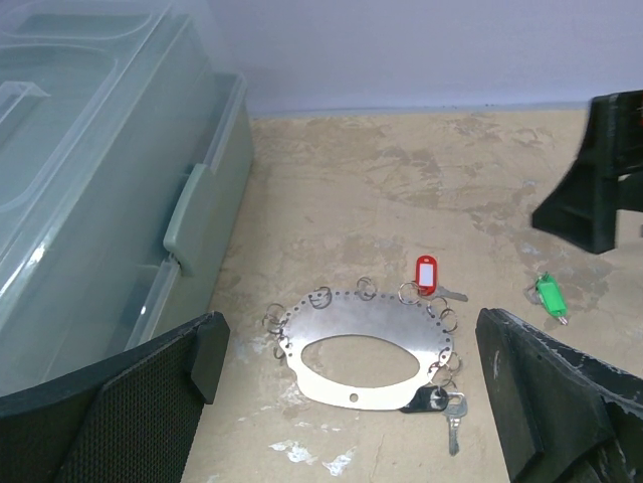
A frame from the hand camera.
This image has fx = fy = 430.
The black-tagged key seen at 431,397, when compared with the green-tagged key seen at 544,294 in the photo, sits on the left.
The way the red key tag must go, vertically in the frame, to land at the black-tagged key seen at 431,397 is down.
Vertical direction of the black-tagged key seen at 431,397 from the green-tagged key seen at 544,294 in the frame: down
Side of the red key tag the gripper is on (as seen in the image): left
